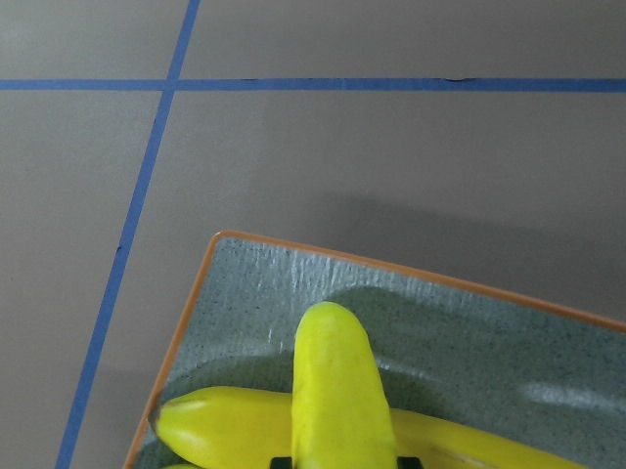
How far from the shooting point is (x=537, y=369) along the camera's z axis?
198mm

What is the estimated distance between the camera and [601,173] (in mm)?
270

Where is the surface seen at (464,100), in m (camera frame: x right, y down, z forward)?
(0.101, -0.091, 0.304)

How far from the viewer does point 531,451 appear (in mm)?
174

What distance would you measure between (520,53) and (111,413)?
357mm

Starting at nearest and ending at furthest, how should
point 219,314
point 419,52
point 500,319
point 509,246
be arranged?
1. point 500,319
2. point 219,314
3. point 509,246
4. point 419,52

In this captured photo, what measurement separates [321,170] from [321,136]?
0.026 metres

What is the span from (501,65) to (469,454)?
24.8 cm

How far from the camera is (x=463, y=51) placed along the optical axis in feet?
1.035

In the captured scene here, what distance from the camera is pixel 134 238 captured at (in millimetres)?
321

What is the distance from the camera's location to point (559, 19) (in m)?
0.309

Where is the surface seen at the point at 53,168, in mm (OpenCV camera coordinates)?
(-204, -53, 356)

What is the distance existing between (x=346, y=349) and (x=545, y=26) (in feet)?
0.882

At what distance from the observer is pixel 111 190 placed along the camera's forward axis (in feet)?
1.111

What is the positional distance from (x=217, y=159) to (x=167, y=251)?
74 millimetres

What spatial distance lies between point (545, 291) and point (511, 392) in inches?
3.20

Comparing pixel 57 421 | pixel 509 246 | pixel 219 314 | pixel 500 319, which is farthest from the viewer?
pixel 57 421

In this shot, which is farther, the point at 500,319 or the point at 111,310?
the point at 111,310

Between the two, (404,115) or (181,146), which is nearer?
(404,115)

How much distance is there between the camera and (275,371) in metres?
0.220

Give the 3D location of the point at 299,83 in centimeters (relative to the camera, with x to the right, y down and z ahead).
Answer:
(-1.0, -11.2, 33.4)

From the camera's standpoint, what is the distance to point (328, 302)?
0.695 feet

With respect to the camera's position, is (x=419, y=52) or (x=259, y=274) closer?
(x=259, y=274)
